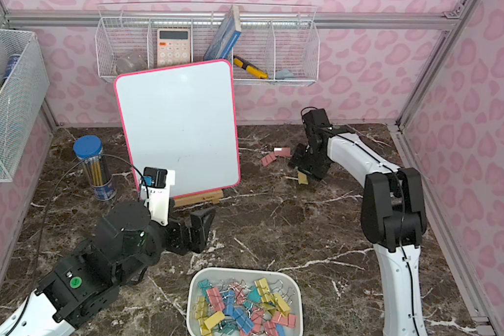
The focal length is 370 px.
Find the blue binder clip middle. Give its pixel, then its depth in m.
(242, 319), 0.789 m
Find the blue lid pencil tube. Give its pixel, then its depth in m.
(89, 149), 0.907 m
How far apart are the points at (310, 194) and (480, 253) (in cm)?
44.5
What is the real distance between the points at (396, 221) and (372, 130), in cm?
65.4
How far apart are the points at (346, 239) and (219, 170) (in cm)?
37.9
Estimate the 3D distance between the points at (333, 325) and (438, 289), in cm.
28.0
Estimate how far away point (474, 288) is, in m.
0.926
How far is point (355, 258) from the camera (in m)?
0.927
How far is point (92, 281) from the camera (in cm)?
49.3
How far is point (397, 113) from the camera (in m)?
1.256
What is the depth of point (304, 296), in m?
0.869
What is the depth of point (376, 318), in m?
0.837
